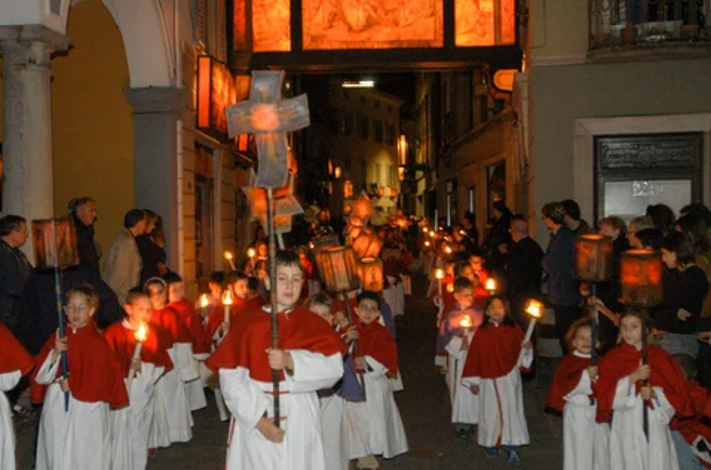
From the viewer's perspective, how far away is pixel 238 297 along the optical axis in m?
11.5

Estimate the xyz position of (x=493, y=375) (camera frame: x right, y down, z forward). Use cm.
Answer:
(128, 131, 953)

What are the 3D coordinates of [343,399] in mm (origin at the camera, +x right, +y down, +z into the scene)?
(-92, 1276, 7931)

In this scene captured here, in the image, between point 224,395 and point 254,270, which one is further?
point 254,270

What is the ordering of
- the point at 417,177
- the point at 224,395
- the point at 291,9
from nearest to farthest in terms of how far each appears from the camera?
the point at 224,395 < the point at 291,9 < the point at 417,177

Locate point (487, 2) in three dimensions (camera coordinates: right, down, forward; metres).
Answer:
(2.43, -4.29, 19.10)

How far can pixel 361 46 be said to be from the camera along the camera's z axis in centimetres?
1940

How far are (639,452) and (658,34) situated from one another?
371 inches

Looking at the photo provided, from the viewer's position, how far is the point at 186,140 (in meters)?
16.5

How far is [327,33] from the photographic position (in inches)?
767

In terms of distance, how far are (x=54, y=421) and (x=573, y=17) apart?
1081 centimetres

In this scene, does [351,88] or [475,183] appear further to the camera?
[351,88]

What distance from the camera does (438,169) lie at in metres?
48.5

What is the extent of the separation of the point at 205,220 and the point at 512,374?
34.9ft

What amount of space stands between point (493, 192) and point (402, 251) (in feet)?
24.7

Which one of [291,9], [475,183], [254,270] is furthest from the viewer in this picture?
[475,183]

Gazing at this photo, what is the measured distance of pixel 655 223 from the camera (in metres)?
10.7

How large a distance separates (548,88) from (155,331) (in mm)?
8666

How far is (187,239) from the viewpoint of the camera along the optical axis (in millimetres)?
16687

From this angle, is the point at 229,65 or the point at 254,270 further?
the point at 229,65

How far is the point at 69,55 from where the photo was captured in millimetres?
16356

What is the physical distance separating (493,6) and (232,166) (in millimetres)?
6279

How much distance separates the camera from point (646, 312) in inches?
275
